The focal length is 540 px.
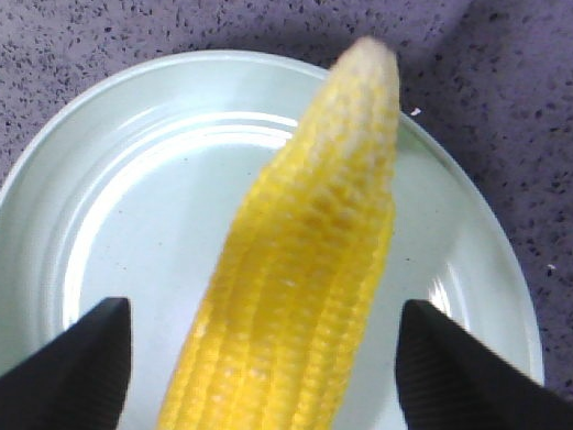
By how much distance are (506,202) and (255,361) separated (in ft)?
0.297

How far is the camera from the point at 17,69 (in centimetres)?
22.6

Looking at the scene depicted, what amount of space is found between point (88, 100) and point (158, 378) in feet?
0.336

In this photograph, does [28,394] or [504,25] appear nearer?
[28,394]

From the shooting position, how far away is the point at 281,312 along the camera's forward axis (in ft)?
0.456

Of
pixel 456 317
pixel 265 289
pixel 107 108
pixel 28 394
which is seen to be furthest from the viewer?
pixel 107 108

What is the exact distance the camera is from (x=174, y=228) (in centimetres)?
19.5

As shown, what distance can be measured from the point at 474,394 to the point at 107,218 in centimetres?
15.3

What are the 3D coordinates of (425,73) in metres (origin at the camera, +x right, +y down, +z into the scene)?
(0.044, -0.045, 0.175)

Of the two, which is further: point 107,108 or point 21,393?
point 107,108

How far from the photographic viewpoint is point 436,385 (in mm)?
101

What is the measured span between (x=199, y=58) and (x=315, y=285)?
0.267 ft

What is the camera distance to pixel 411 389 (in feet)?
0.373

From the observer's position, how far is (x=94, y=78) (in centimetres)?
21.3

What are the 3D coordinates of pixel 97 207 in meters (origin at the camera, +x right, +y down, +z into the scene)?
(-0.071, -0.003, 0.202)

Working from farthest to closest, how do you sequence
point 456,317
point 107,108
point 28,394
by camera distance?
point 107,108
point 456,317
point 28,394

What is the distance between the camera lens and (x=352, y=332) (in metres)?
0.143

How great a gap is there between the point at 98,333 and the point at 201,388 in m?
0.055

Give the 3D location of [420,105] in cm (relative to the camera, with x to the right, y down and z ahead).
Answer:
(4.3, -3.5, 17.6)

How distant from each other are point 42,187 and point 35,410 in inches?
5.57

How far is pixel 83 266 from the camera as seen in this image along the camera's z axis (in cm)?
20.7

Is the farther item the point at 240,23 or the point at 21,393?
the point at 240,23

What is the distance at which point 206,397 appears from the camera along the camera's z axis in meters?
0.144
